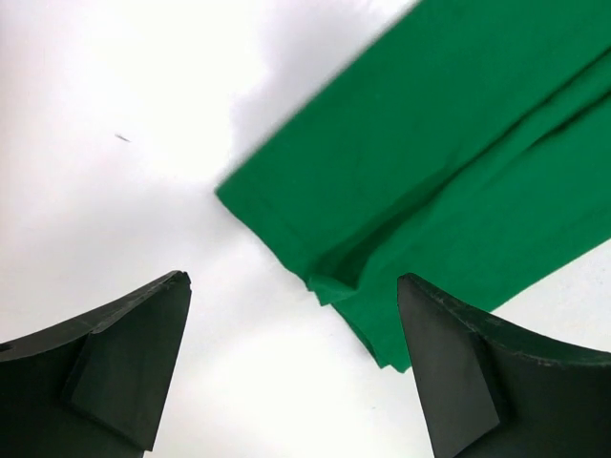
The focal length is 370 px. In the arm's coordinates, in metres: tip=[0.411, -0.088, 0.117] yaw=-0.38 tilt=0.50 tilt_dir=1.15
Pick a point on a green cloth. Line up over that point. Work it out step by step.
Green cloth: at (449, 162)
Going straight down, the gripper lands at: (295, 201)
Offset right in the picture: about 0.098 m
Offset up in the picture: about 0.024 m
Picture right, in the arm's axes = (cos(yaw), sin(yaw)) = (cos(-0.38), sin(-0.38)) = (0.929, -0.371)
Picture up, in the arm's axes = (-sin(yaw), cos(yaw)) = (0.371, 0.929)
Move = offset right * picture right + offset up * picture up = 0.098 * (0.929, -0.371) + 0.024 * (0.371, 0.929) = (0.100, -0.014) m
Target = tip + move = (0.411, -0.088) + (0.100, -0.014) = (0.511, -0.102) m
Distance to move = sqrt(0.100^2 + (-0.014)^2) = 0.101 m
Already lined up (within 0.02 m)? 0.101 >= 0.02, so no
